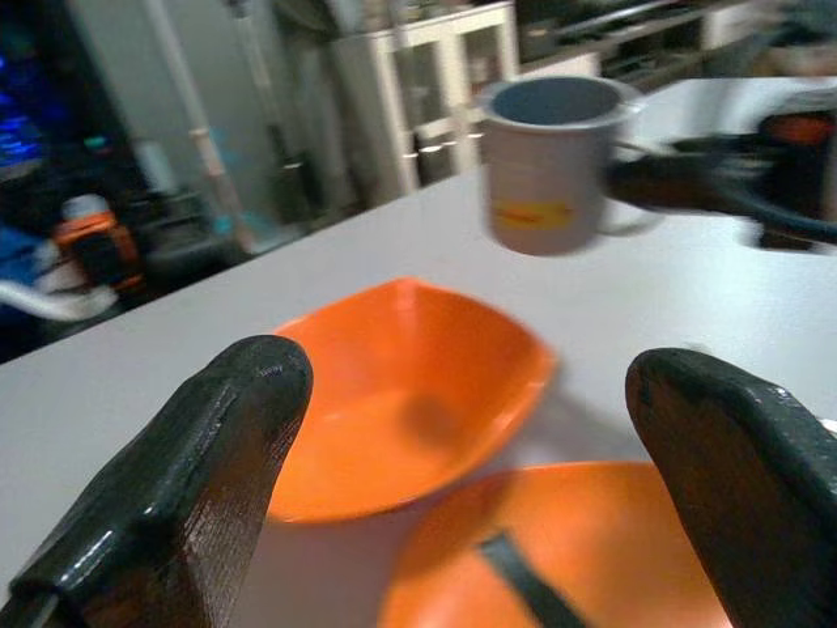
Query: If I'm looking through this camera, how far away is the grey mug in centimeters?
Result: 26.5 cm
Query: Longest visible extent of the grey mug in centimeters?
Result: 10.3 cm
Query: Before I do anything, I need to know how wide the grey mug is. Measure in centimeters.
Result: 6.6 cm
